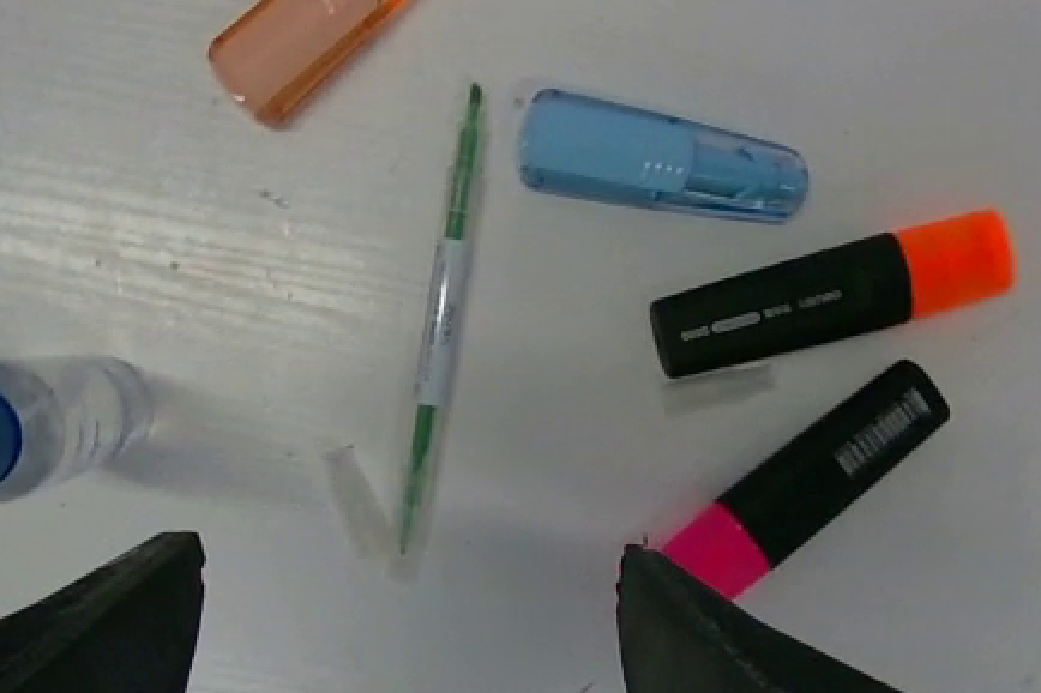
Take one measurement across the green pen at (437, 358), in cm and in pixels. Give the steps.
True size ~ 13.6 cm
Opposite edges: (408, 548), (479, 89)
Size in pixels = sqrt((479 - 408)**2 + (548 - 89)**2) = 464 px
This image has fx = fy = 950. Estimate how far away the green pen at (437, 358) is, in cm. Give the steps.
Depth = focal length * true size / size in pixels = 950 * 13.6 / 464 = 27.8 cm
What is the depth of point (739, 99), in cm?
27.8
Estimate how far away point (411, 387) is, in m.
0.281
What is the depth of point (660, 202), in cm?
27.4
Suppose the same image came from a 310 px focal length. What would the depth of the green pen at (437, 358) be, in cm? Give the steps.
Depth = focal length * true size / size in pixels = 310 * 13.6 / 464 = 9.1 cm
